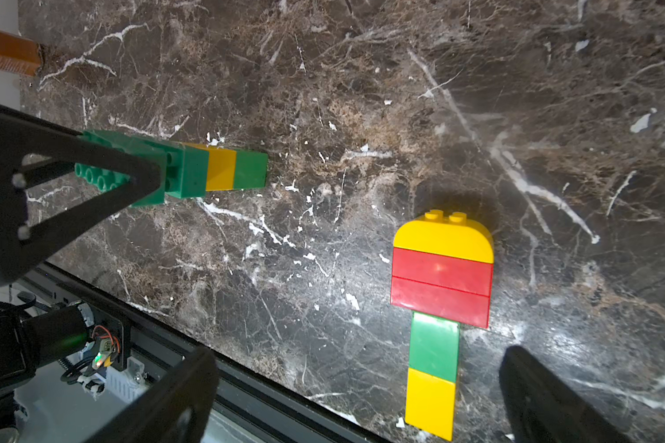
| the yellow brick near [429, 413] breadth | 32 millimeters |
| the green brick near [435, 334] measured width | 32 millimeters |
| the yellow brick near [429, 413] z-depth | 201 millimeters |
